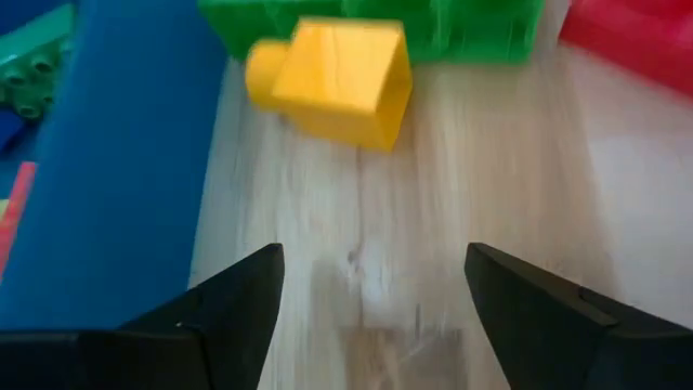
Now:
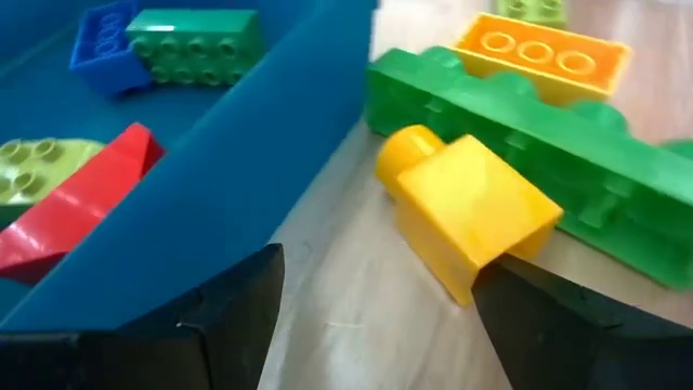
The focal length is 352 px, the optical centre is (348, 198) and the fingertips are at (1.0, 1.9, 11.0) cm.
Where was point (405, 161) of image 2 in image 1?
[271, 76]
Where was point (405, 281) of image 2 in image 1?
[322, 166]
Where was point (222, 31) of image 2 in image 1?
[55, 39]
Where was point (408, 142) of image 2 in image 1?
[262, 56]
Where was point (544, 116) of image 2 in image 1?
out of view
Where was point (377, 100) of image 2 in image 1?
[230, 29]
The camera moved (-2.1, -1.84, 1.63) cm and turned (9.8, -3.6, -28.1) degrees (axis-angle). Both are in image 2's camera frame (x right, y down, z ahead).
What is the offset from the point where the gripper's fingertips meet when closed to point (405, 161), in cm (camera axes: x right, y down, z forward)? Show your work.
Match in image 1: (271, 76)
Lens distortion: small
Corrected for the turn = (271, 76) rotated by (-9.8, 3.6, 28.1) degrees = (345, 123)
Disparity in x = 345 - 405 = -60 px
Pixels from centre = 345 - 348 = -3 px
Depth = (focal length * move right - pixels from centre * move ahead) / disparity = (352 * (-2.1) - (-3) * 1.63) / (-60) = (-739.2 - (-4.89)) / (-60) = -734.31 / (-60) = 12.2 cm
Right of the camera = (x - centre x) * depth / focal length = (405 - 348) * 12.2 / 352 = 2.0 cm
Down from the camera = (y - centre y) * depth / focal length = (161 - 198) * 12.2 / 352 = -1.3 cm
From the fingertips = (right, down, depth) - fingertips = (2.0, -1.3, 12.2) - (1.0, 1.9, 11.0) = (1.0, -3.2, 1.2) cm
Is that point where the fingertips would close? no
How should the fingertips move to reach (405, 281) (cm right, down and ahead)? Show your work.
Match in image 1: (322, 166)
Lens distortion: small
Corrected for the turn = (322, 166) rotated by (-9.8, 3.6, 28.1) degrees = (347, 221)
Disparity in y = 221 - 281 = -60 px
Pixels from centre = 221 - 198 = 23 px
Depth = (focal length * move down - pixels from centre * move ahead) / disparity = (352 * (-1.84) - 23 * 1.63) / (-60) = (-647.68 - 37.49) / (-60) = -685.17 / (-60) = 11.4 cm
Right of the camera = (x - centre x) * depth / focal length = (405 - 348) * 11.4 / 352 = 1.8 cm
Down from the camera = (y - centre y) * depth / focal length = (281 - 198) * 11.4 / 352 = 2.7 cm
From the fingertips = (right, down, depth) - fingertips = (1.8, 2.7, 11.4) - (1.0, 1.9, 11.0) = (0.8, 0.8, 0.4) cm
Is that point where the fingertips would close? yes
